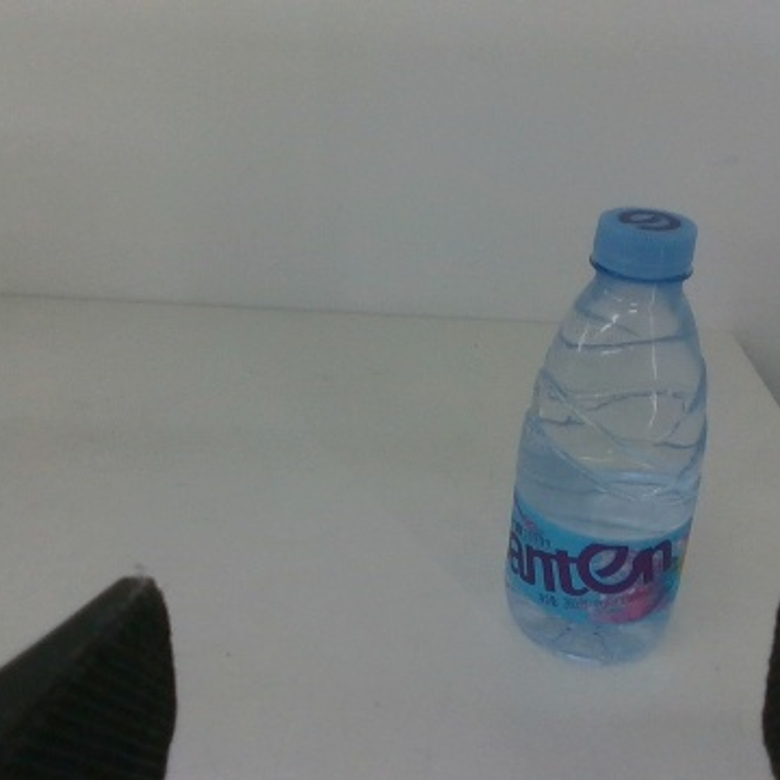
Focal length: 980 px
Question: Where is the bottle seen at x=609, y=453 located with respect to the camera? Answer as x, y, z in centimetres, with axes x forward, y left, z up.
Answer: (33.1, -6.4, -2.2)

